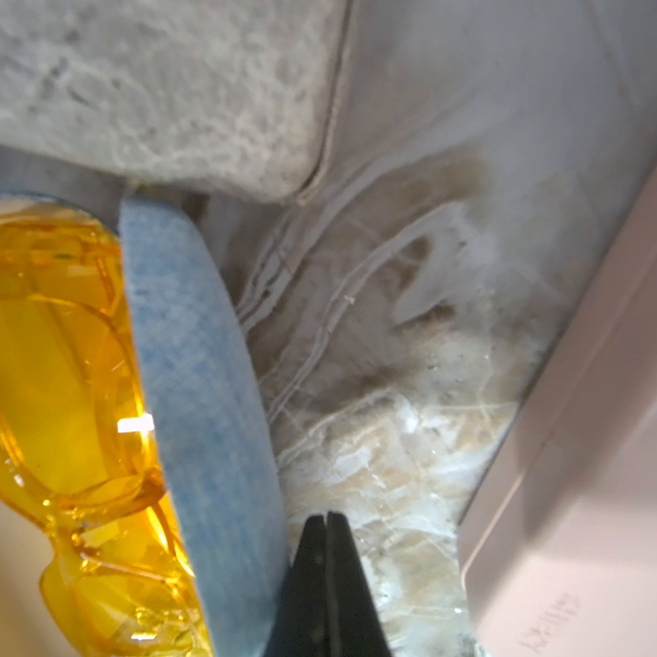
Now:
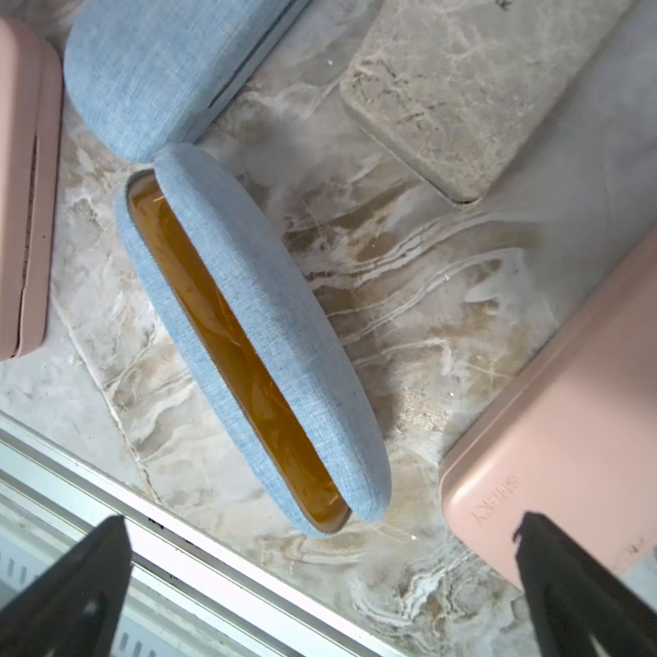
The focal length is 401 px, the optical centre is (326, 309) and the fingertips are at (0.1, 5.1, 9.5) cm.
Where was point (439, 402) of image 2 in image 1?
[419, 466]
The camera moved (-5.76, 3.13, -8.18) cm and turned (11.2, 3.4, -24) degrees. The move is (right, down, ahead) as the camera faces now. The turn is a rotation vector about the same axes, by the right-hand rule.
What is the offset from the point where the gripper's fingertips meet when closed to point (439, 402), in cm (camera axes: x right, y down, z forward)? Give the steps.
In image 1: (419, 466)
Lens distortion: small
Corrected for the turn = (419, 466) rotated by (-11.2, -3.4, 24) degrees = (307, 585)
Disparity in y = 585 - 402 = 183 px
Pixels from centre = 585 - 309 = 276 px
Depth = (focal length * move down - pixels from centre * move ahead) / disparity = (401 * 3.13 - 276 * (-8.18)) / 183 = (1255.13 - (-2257.68)) / 183 = 3512.81 / 183 = 19.2 cm
Right of the camera: about 5.4 cm
Down from the camera: about 4.2 cm
From the fingertips = (right, down, depth) - fingertips = (5.4, 4.2, 19.2) - (0.1, 5.1, 9.5) = (5.3, -0.9, 9.7) cm
Between the fingers? no
